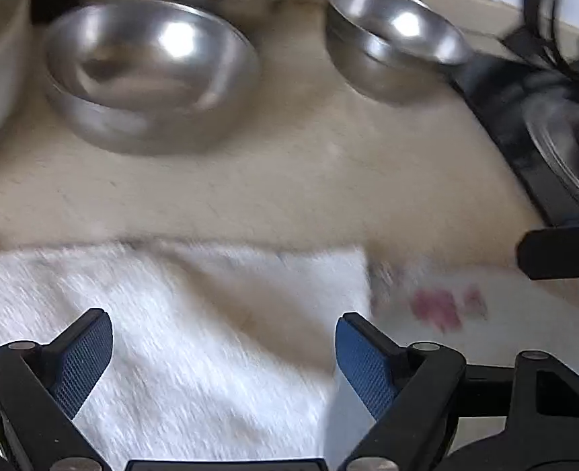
- What's the range from the camera to the steel bowls at pixel (x=151, y=73)? Roughly is fine. Don't use digits.
- Twenty-seven centimetres.
- How much more depth does the point at (x=561, y=72) have than the counter at pixel (x=296, y=181)? Roughly is fine. Don't use digits.
- Twenty-one centimetres.
- What's the distance to the point at (x=229, y=469) from the camera position? Roughly is fine. Don't use digits.
- Six centimetres.
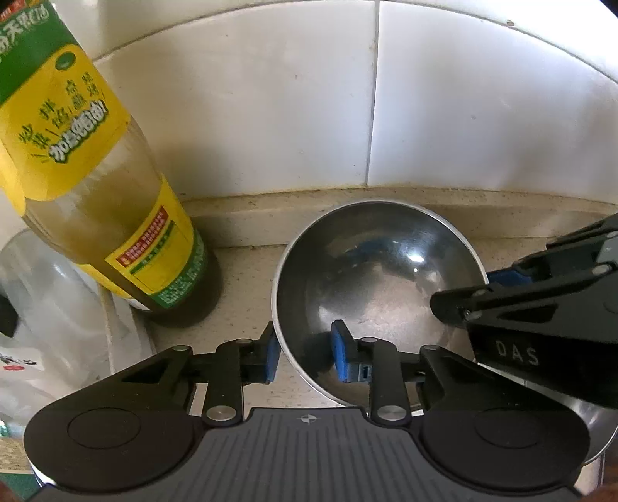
- What's the range from the camera to the white tiled wall at pixel (x=270, y=116)? Roughly is fine. Don't use digits.
- Fourteen centimetres.
- How much more depth does the shiny steel bowl at pixel (x=381, y=278) have than the tall bottle at pixel (x=116, y=216)? Roughly is fine. Don't use digits.
- Seven centimetres.
- What's the distance to the point at (x=225, y=74) from the camera position? Roughly is fine. Don't use digits.
- Twelve centimetres.
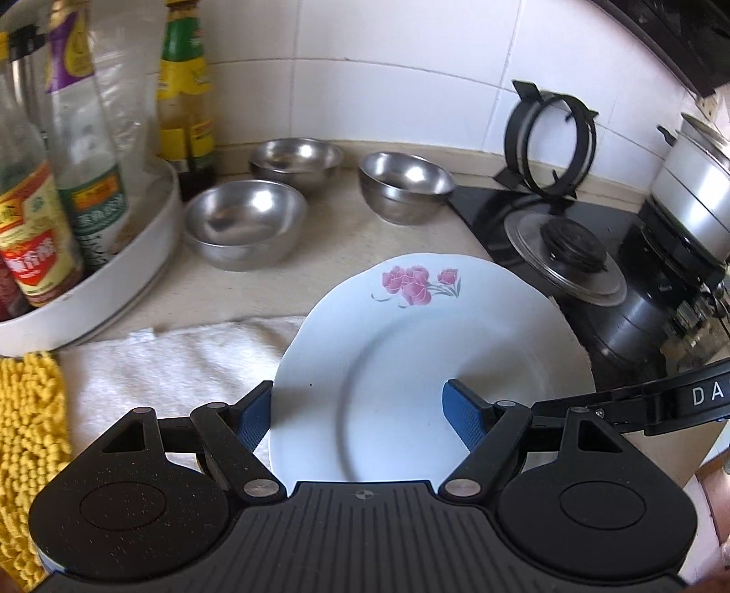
- What's the range from the camera to the point at (x=551, y=444)? Roughly is fine. Don't use digits.
- Nine centimetres.
- How much more depth does the point at (x=581, y=311) have than the white turntable tray at pixel (x=114, y=274)? Roughly is fine. Don't use digits.
- Eleven centimetres.
- What's the distance to the point at (x=457, y=316) from the camera position? Roughly is fine. Don't use digits.
- Seventeen centimetres.
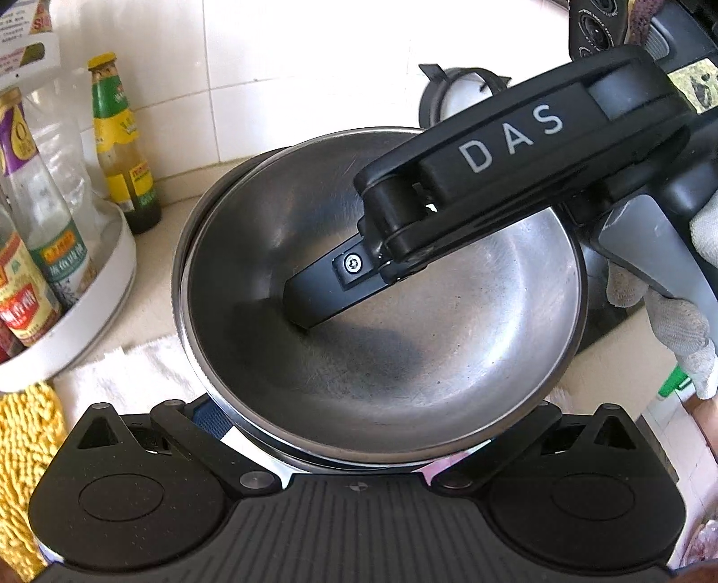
- What's the range from the camera to the point at (x=504, y=36)? Roughly is fine. Don't use digits.
- Forty-six centimetres.
- What's the distance to the point at (x=308, y=534) from the camera position? Roughly is fine. Don't use digits.
- Five centimetres.
